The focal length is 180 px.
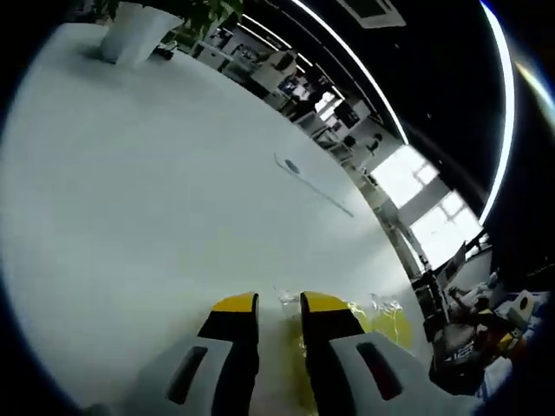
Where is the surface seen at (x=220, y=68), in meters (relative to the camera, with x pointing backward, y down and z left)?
(-2.079, -2.118, 0.911)

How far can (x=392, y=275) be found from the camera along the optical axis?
453 millimetres

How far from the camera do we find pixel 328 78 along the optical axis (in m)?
2.707

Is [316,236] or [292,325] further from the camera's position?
[316,236]

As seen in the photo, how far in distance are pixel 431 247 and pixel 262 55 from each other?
5.447m

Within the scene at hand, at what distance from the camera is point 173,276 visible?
0.316 feet

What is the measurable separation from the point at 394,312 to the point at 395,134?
6.623 m

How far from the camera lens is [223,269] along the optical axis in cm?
12.8

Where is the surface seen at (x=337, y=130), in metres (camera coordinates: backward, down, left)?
(-3.525, -1.639, -1.206)

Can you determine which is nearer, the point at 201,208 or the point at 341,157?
the point at 201,208

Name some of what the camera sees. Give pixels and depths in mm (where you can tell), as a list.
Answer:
- bagged round block [383, 322]: 194 mm
- white pot [130, 30]
- square block [305, 371]

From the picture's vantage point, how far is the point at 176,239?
0.115 metres

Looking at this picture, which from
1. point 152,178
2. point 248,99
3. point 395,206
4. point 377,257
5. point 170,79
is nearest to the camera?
point 152,178

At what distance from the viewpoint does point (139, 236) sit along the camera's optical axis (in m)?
0.094

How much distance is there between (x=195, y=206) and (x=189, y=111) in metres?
0.194

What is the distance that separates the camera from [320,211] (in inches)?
13.38

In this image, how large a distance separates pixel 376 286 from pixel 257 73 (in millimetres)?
2668

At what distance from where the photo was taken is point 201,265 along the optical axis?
11.7 centimetres
